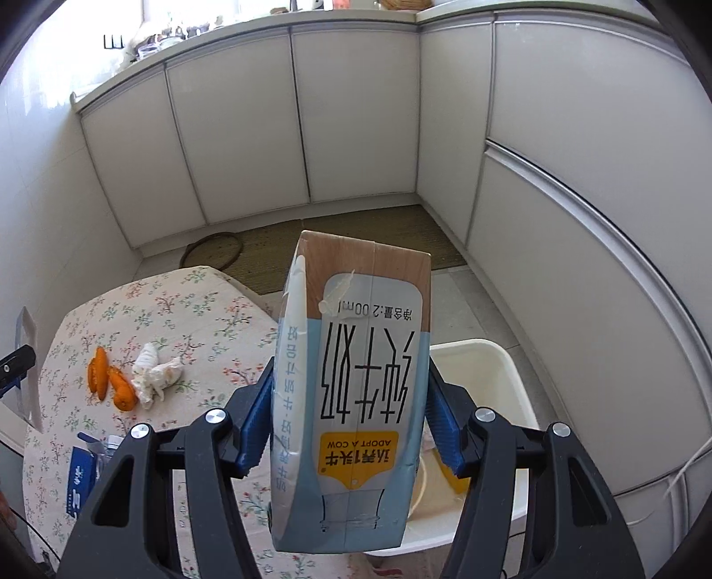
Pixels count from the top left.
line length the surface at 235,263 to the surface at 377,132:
64.8 centimeters
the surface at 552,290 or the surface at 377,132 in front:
The surface at 552,290
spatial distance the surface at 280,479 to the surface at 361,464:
2.7 centimeters
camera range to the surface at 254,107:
66.0 centimeters
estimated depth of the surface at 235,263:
86.9 centimeters
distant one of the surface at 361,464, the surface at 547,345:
The surface at 547,345
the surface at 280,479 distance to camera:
7.3 centimeters
